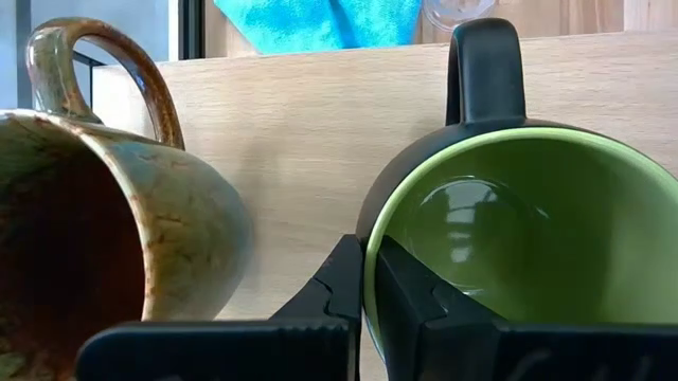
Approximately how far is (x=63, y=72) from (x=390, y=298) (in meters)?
0.136

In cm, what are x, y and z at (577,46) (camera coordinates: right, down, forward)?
(12.4, -7.8, 17.8)

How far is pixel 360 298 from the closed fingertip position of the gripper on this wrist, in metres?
0.042

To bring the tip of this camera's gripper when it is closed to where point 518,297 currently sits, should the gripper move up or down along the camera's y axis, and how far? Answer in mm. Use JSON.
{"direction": "down", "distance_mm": 23}

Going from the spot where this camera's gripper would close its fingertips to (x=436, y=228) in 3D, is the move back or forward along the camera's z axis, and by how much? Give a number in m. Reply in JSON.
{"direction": "forward", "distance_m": 0.039}

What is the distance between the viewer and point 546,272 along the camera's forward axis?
13.3 cm

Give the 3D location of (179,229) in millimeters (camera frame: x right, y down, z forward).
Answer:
(-54, 12, 113)

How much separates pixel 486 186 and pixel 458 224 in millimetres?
20

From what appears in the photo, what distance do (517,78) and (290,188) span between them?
142 mm

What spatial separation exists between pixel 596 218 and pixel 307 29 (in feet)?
0.934

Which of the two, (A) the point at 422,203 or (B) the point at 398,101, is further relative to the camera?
(B) the point at 398,101

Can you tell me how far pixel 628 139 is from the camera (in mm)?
176

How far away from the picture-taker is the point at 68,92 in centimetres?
12.2

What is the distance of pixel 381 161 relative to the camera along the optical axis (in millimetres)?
195

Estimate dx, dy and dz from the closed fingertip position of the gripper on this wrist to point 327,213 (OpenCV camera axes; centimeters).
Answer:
(-1.8, -0.7, 9.5)

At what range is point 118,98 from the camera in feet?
0.740

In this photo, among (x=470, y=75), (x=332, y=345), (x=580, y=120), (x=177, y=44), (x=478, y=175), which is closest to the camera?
(x=332, y=345)

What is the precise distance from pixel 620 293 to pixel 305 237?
15.0cm

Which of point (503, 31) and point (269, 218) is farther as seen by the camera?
point (269, 218)

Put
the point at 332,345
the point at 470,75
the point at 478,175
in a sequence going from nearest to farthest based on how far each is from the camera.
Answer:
1. the point at 332,345
2. the point at 470,75
3. the point at 478,175

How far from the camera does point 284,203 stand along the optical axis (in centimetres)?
21.1

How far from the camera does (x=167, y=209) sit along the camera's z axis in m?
0.111

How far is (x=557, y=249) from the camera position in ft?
0.427

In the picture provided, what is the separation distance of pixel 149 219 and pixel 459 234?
118 mm

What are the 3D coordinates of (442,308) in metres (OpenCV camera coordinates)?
(0.018, 0.021, 0.062)

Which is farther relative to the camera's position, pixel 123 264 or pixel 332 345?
pixel 123 264

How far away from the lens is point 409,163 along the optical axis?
92mm
